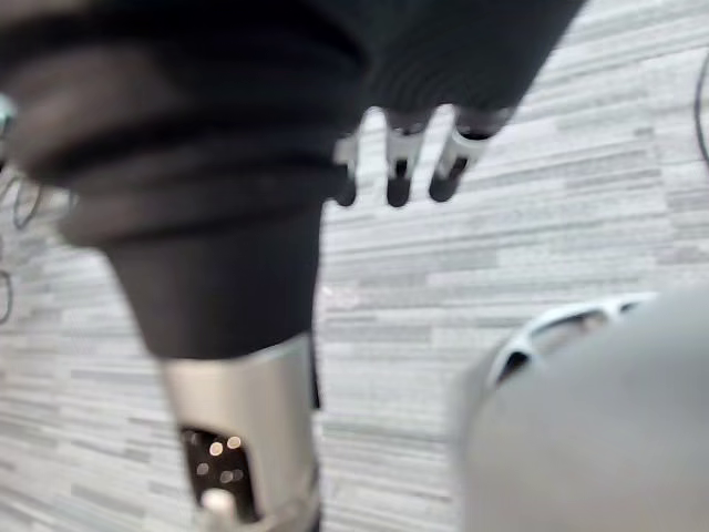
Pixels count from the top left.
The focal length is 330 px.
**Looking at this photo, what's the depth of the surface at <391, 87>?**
~7.6 cm.

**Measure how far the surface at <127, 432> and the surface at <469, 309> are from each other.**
~86.2 cm.

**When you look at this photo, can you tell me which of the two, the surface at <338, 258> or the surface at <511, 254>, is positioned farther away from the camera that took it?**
The surface at <338, 258>.

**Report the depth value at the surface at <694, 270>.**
~43.3 cm.

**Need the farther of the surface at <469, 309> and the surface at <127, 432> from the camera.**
The surface at <127, 432>.

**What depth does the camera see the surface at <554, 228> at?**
~51.3 cm.

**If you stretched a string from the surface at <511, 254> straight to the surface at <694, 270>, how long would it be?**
~22.2 cm.

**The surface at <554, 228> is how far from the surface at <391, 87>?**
~53.7 cm.

